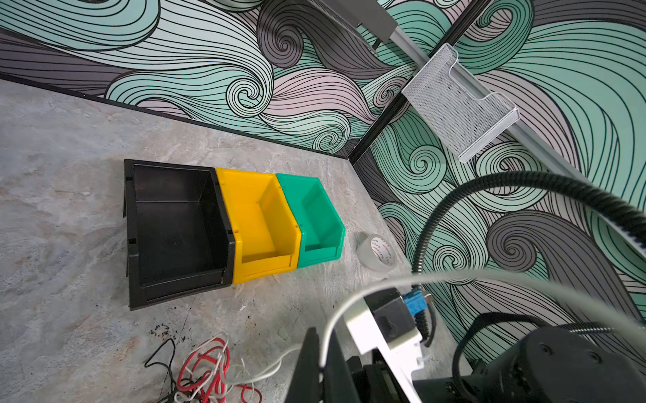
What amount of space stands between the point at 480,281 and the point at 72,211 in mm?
868

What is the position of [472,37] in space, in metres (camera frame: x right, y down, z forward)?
(0.425, -0.438, 0.672)

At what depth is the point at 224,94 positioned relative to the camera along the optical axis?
0.571 metres

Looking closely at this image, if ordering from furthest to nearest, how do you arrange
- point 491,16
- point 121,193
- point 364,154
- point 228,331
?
1. point 364,154
2. point 491,16
3. point 121,193
4. point 228,331

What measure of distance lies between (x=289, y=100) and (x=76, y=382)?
0.645 meters

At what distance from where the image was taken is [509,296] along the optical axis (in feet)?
1.940

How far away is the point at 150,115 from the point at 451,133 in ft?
2.386

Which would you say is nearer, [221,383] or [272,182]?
[221,383]

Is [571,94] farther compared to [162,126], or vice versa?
[571,94]

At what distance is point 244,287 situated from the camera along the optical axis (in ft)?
1.239

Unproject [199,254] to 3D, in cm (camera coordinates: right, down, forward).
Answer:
(-20.0, 8.0, 36.4)

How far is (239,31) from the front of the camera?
490mm

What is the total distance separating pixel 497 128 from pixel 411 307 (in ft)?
1.886

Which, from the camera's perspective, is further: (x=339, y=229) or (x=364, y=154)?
(x=364, y=154)

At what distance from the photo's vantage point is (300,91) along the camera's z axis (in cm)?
65.6

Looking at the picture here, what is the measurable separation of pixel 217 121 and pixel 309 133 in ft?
0.967

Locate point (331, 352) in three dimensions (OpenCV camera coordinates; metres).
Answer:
(0.003, 0.048, 0.076)

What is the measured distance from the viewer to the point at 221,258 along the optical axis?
13.47 inches

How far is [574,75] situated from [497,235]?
1.205ft

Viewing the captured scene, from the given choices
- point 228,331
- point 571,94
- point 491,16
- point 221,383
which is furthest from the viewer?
point 491,16

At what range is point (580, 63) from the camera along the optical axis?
0.517 meters

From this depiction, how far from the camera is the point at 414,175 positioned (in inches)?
30.89

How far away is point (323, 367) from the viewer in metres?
0.071
